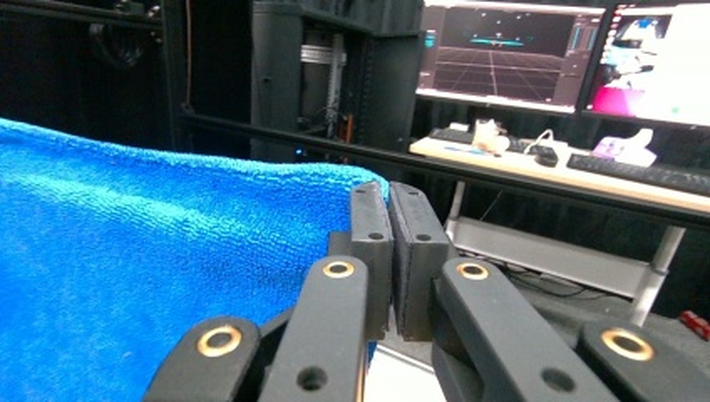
The estimated depth of point [350, 141] from the camera is 2.01 metres.
The picture puts point [389, 89] at a depth of 1.61 metres.
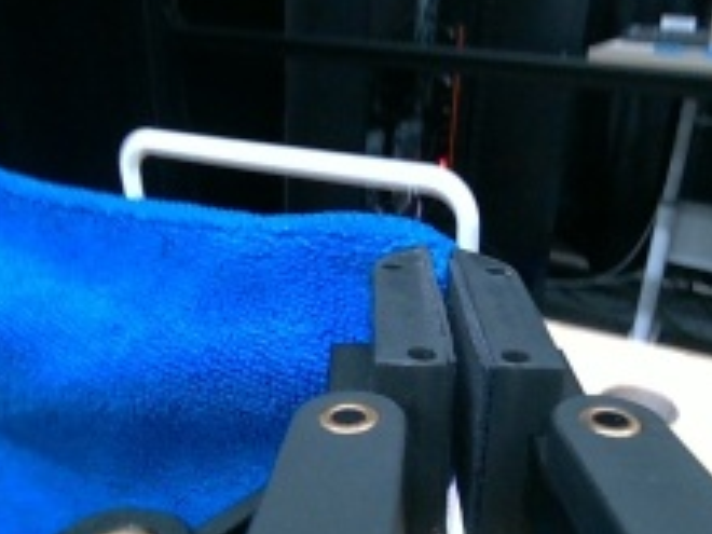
The estimated depth of point [600, 224] from the camera is 2.03 metres.
The picture puts point [121, 76] at a depth of 1.55 metres.
